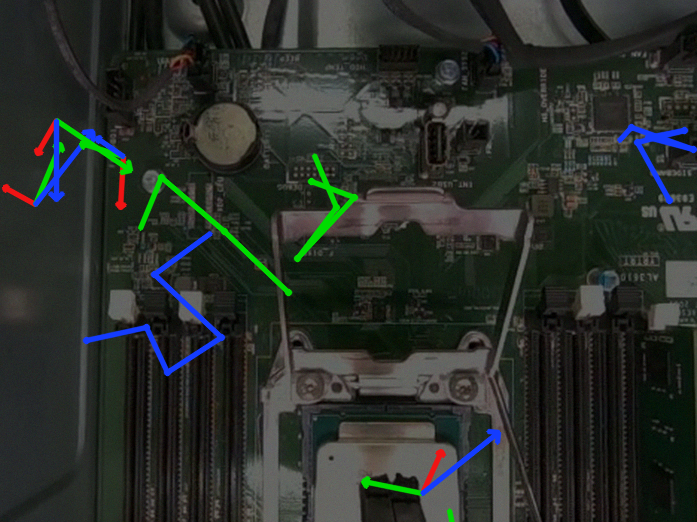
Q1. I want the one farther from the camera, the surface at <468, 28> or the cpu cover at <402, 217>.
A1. surface at <468, 28>

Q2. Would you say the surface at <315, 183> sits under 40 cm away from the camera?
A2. Yes

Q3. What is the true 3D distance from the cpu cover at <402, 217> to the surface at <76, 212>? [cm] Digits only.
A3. 10.1

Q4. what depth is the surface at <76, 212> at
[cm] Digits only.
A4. 17.3

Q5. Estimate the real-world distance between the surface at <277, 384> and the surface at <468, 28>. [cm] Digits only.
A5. 13.8

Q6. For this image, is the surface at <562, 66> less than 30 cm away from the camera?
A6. Yes

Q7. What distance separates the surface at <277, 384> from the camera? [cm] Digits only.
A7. 18.1

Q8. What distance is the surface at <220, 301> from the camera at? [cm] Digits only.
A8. 16.9

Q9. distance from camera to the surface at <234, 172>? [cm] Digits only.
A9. 18.9

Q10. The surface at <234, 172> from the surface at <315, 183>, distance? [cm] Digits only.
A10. 2.6

